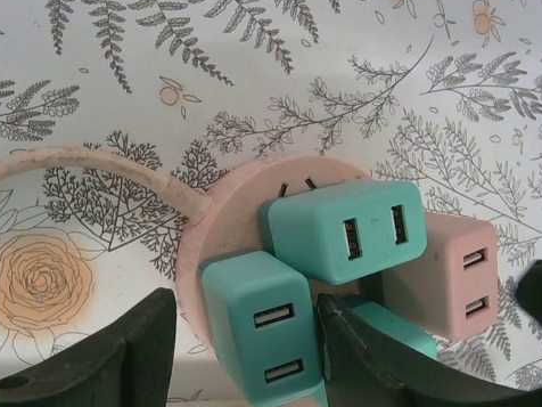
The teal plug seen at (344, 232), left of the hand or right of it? right
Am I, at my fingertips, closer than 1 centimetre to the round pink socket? No
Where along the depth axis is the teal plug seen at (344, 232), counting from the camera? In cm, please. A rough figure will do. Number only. 13
